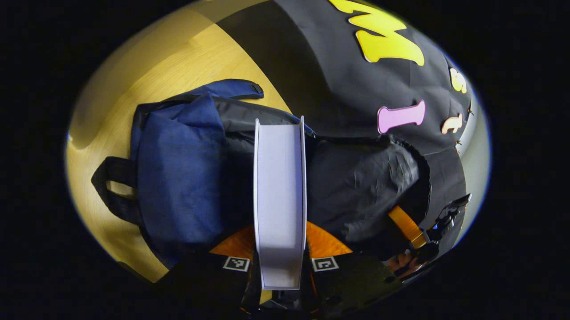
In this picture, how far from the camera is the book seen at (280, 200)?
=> approximately 4.1 in
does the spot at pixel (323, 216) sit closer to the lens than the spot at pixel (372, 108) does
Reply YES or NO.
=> YES
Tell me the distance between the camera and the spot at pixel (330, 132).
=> approximately 25.0 in
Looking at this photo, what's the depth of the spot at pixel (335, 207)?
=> approximately 7.4 in
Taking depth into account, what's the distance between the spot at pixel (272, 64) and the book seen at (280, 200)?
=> approximately 17.6 in
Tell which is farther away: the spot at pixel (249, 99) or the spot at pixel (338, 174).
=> the spot at pixel (249, 99)
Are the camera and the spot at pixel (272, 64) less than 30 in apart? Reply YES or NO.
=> YES
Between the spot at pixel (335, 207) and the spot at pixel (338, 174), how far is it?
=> approximately 2.2 in
